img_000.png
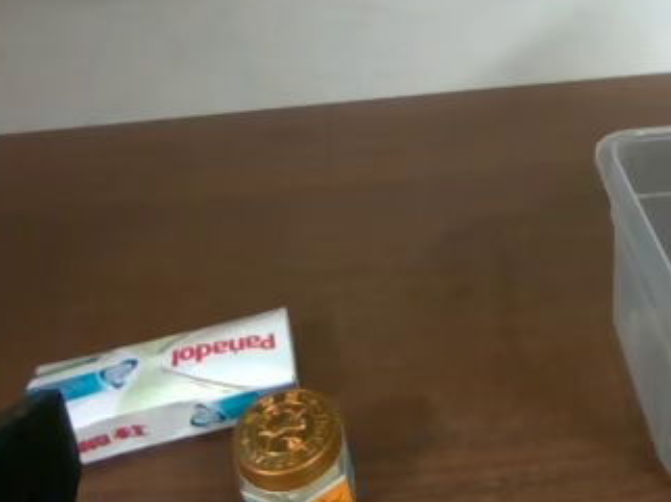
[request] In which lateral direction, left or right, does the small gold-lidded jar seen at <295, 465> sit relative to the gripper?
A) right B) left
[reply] B
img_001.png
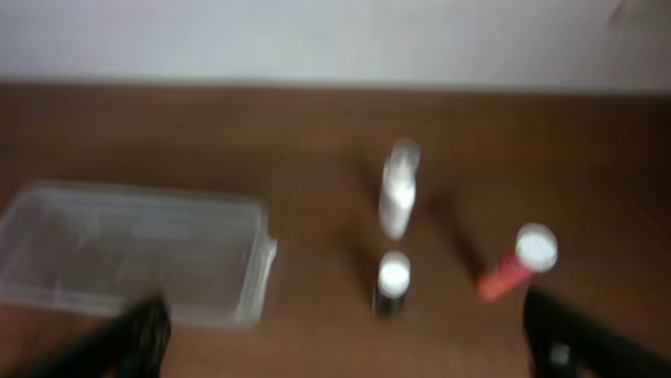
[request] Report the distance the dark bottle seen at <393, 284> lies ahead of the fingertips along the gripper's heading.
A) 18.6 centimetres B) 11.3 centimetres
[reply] A
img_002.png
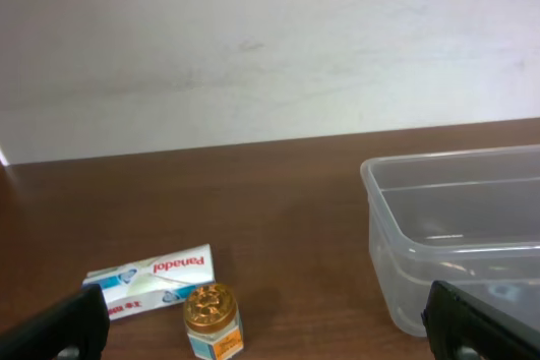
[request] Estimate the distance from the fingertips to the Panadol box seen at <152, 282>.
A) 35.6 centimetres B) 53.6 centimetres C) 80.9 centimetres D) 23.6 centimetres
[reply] D
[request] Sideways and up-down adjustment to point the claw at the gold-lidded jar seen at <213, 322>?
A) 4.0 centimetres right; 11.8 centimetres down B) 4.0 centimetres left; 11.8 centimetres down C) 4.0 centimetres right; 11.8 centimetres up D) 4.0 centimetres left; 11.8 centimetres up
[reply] B
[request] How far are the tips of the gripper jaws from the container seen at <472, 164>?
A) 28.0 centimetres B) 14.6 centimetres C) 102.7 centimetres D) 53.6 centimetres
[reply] A
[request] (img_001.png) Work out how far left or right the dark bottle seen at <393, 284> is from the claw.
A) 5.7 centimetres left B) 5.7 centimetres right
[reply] B
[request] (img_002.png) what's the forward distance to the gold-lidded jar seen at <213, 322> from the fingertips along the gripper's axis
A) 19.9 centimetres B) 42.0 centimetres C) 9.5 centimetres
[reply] C
